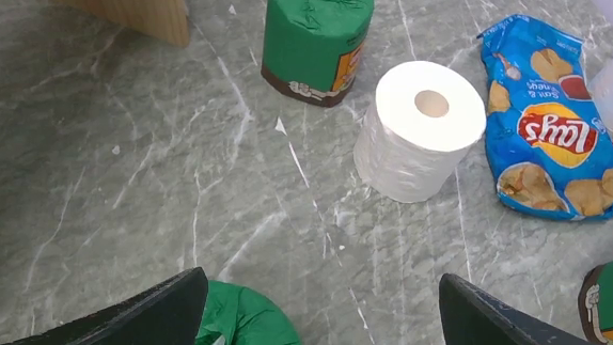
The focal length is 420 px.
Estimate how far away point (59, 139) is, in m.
0.43
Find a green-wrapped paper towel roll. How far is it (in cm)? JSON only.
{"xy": [318, 10], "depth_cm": 41.9}
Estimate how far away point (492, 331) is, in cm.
9.9
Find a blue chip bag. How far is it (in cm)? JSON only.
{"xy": [558, 169], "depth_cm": 50.0}
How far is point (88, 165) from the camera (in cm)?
42.5
